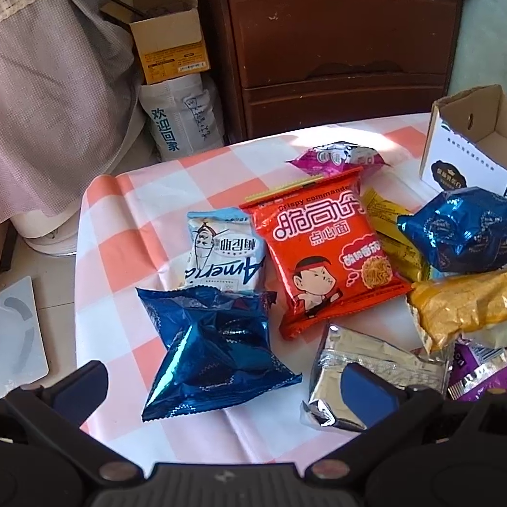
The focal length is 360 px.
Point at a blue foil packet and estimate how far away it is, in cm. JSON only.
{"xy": [219, 361], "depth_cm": 19.1}
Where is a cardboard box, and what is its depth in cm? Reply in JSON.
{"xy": [485, 141], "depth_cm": 32.9}
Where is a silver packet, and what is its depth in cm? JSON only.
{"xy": [343, 346], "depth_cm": 20.1}
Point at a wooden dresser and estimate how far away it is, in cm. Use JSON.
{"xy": [313, 40], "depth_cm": 47.6}
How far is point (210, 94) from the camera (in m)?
0.68
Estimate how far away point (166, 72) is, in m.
0.61
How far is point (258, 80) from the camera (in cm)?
53.0
